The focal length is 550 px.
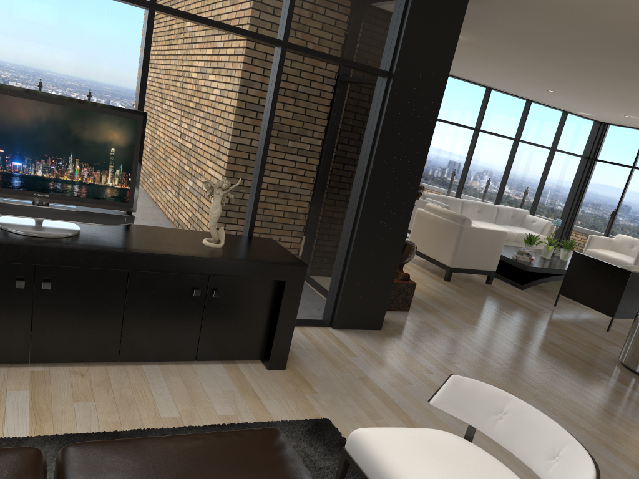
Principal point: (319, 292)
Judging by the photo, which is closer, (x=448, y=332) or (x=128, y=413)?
(x=128, y=413)

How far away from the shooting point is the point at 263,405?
3.18 m

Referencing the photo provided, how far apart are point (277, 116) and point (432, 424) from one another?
2315mm

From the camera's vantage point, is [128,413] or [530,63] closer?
[128,413]

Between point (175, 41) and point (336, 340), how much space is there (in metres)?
2.39

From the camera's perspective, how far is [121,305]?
3124 millimetres

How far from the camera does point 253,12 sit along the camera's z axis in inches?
139

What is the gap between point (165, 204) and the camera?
12.2 feet

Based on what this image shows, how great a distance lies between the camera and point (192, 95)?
3554 mm

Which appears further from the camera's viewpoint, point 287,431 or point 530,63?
point 530,63

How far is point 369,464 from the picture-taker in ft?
7.20

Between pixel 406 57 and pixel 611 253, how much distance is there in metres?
7.01

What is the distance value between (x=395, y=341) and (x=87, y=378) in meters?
2.51

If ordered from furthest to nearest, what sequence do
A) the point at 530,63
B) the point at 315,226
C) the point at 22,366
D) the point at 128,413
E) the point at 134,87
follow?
1. the point at 530,63
2. the point at 315,226
3. the point at 134,87
4. the point at 22,366
5. the point at 128,413

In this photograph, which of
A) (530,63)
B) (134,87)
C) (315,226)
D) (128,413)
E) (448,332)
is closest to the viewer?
(128,413)

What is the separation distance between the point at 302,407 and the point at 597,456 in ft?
6.21

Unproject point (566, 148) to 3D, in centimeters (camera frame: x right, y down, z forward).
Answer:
(478, -278, 1066)

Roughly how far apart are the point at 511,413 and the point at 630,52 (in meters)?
4.10

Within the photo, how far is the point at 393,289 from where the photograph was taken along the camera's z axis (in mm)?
5343

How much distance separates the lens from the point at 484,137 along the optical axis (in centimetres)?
970

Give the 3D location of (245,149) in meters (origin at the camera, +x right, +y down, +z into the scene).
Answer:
(-0.51, -0.99, 3.83)

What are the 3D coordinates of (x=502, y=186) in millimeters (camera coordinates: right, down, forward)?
(3408, -1982, 10286)

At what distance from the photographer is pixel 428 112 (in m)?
4.26
